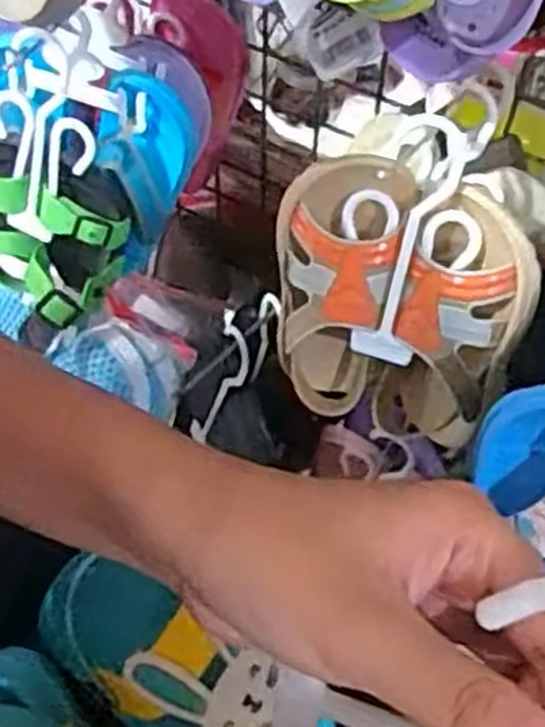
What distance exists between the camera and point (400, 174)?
54.1 centimetres

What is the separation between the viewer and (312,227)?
0.557 metres

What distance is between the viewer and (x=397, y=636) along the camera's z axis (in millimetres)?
224

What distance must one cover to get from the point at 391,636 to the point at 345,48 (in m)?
0.354

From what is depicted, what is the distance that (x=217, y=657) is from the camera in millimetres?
371

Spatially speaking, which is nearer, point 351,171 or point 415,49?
point 415,49

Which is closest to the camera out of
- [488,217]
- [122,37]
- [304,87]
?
[488,217]

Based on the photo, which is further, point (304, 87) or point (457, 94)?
point (304, 87)

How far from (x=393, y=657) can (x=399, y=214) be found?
36.7 cm

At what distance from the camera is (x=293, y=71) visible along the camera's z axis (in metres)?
0.682

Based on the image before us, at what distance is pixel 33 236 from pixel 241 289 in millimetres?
291

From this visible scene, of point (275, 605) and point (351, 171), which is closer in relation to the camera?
point (275, 605)

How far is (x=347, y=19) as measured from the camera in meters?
0.463

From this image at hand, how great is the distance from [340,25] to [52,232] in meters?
0.281

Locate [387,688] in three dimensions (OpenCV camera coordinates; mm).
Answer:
(27, 74, 223)

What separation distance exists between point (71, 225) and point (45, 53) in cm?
12.4

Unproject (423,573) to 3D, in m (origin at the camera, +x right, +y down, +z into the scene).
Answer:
(0.039, 0.052, 0.239)

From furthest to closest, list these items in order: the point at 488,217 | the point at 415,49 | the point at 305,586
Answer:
the point at 488,217 > the point at 415,49 > the point at 305,586

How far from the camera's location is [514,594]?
22.6cm

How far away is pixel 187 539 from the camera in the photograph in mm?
250

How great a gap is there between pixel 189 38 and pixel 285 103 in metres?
0.098

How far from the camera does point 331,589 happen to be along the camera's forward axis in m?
0.233

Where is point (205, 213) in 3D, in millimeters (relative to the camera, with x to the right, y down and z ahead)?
(-68, -153, 881)
